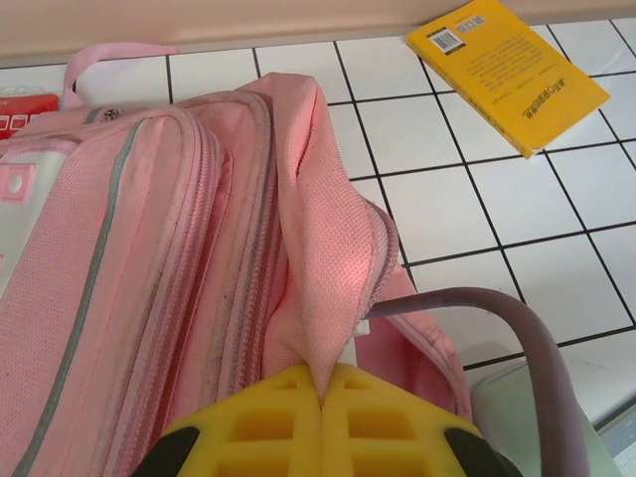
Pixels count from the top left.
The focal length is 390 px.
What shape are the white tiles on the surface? The white tiles are square.
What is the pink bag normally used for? Carrying belongings
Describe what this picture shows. A yellow gripper is pinching the fabric of a pink zipped bag on a white tiled surface, with a yellow book lying nearby.
Report the depth value at the spot at (447,199). 0.405m
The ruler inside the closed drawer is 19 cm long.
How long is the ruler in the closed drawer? The ruler is 19 cm long.
